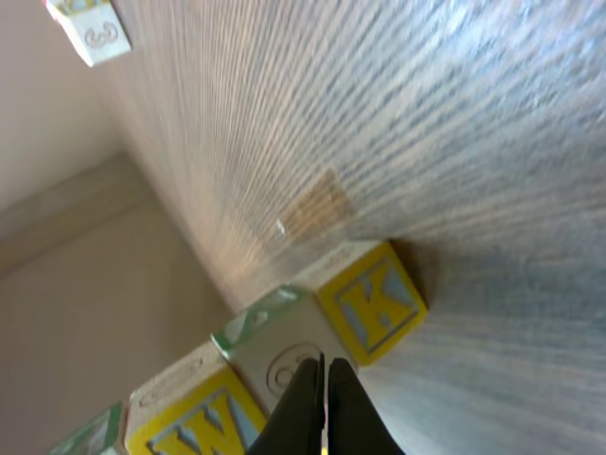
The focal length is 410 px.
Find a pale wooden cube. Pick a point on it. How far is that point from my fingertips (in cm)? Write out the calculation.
Where the fingertips would meet: pixel (324, 377), depth ≈ 9.5 cm
Pale wooden cube: pixel (280, 334), depth ≈ 11.2 cm
Forward = object depth - fingertip depth = 11.2 - 9.5 = 1.7 cm
Right of the fingertips ≈ -1.2 cm
Down from the fingertips ≈ -0.5 cm
Distance = √(forward² + right² + down²) = √(1.7² + (-1.2)² + (-0.5)²) = 2.1 cm
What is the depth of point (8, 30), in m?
0.48
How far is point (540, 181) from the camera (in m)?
0.07
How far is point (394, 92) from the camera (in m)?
0.09
